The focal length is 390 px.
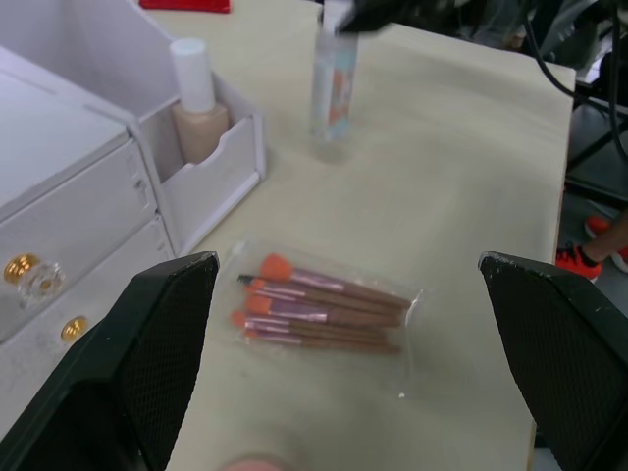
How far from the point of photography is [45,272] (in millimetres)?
178

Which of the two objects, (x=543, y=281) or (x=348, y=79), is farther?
(x=348, y=79)

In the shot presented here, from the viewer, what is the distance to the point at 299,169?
361 millimetres

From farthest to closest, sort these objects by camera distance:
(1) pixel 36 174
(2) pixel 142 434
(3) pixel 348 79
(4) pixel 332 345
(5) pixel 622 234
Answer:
(5) pixel 622 234 > (3) pixel 348 79 > (4) pixel 332 345 > (1) pixel 36 174 > (2) pixel 142 434

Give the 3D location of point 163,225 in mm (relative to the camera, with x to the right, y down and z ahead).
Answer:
(-93, -3, 241)

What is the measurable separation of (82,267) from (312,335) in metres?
0.136

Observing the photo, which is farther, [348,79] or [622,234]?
[622,234]

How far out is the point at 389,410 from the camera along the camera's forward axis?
0.218 metres

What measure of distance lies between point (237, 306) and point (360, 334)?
8.3cm

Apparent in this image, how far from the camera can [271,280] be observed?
27.0cm

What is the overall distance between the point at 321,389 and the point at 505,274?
0.165 m

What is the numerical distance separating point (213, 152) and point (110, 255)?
0.345 ft

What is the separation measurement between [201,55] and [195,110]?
38 millimetres

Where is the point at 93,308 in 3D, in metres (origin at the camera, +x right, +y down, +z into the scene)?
(-0.122, 0.044, 0.213)

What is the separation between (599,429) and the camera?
0.060 m

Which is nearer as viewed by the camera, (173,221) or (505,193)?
(173,221)

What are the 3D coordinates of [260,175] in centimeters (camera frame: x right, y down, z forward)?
(-4.5, -4.8, 33.7)

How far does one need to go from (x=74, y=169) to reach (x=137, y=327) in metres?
0.144

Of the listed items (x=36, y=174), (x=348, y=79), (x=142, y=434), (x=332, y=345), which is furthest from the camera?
(x=348, y=79)

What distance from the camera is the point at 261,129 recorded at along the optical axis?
307mm

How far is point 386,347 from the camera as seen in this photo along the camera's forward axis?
245 mm

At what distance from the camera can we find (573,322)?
66 mm

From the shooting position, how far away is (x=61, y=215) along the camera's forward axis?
17.4 cm
